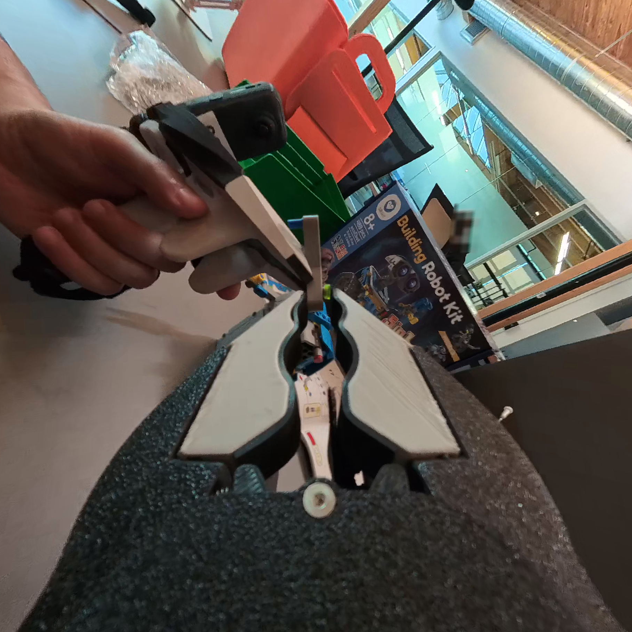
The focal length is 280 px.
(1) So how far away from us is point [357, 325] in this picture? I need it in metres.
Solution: approx. 0.106 m
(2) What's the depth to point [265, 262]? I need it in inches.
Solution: approx. 6.8 in
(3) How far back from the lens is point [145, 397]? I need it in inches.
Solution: approx. 8.6 in
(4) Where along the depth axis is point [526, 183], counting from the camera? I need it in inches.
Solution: approx. 154.6 in
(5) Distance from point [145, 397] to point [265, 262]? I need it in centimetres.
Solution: approx. 14.7 cm
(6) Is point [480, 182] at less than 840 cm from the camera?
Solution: yep
